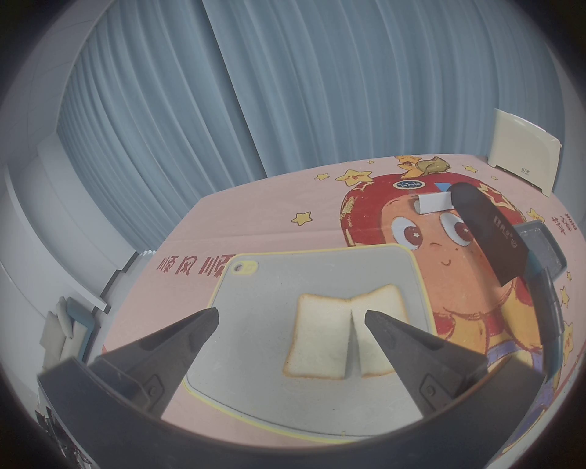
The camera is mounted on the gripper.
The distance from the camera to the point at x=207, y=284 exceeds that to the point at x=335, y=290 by 0.062 metres.
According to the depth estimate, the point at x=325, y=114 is 0.690 metres from the camera.
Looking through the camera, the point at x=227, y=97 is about 0.653 metres away.
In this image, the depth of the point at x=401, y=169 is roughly 0.309 metres.
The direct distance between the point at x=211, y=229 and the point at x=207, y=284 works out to 0.161 metres.
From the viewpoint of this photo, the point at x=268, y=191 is 0.393 metres away.
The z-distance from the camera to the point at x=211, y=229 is 0.343 metres.
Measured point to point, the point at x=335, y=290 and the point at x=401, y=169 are 0.331 metres apart.
